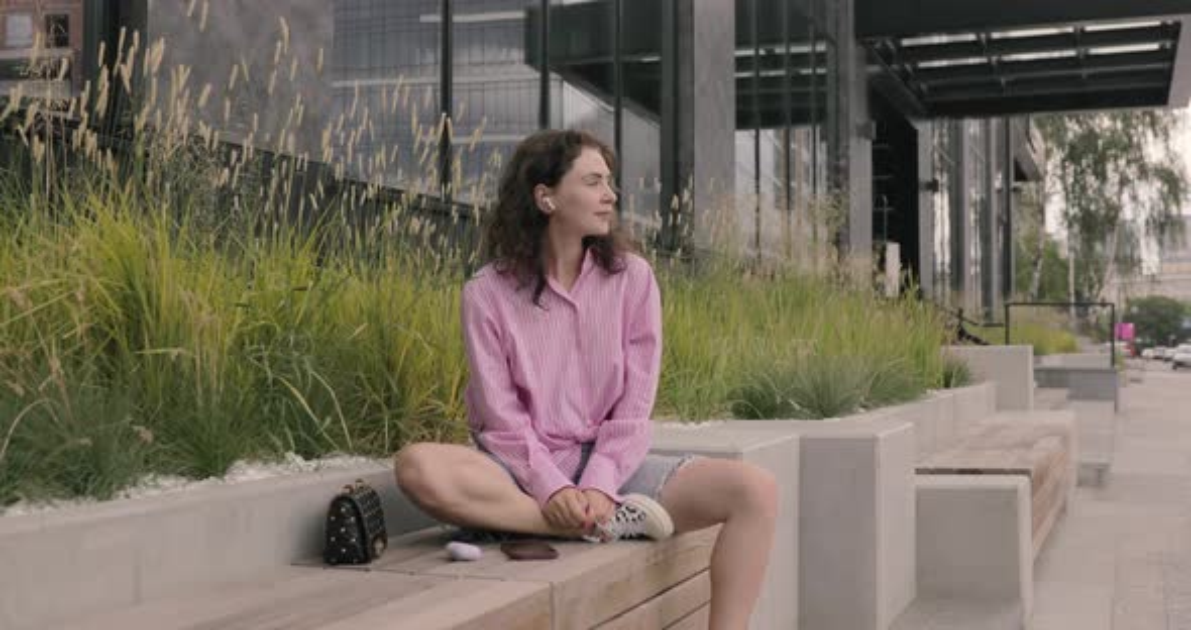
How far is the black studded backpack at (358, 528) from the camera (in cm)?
265.6
